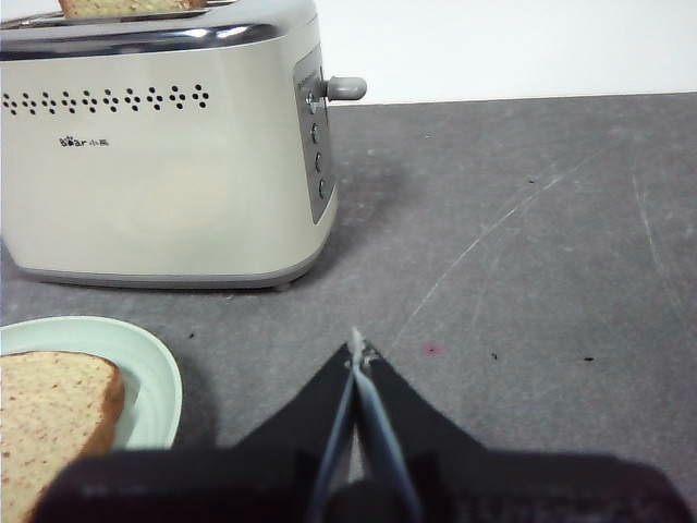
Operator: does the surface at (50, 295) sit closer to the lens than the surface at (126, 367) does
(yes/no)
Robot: no
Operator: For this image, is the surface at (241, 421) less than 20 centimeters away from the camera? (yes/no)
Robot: no
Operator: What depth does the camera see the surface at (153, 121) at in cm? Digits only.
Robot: 28.5
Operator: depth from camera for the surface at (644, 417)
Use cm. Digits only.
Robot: 25.4
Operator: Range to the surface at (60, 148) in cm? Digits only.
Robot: 30.2
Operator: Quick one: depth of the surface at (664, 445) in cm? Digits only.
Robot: 24.0
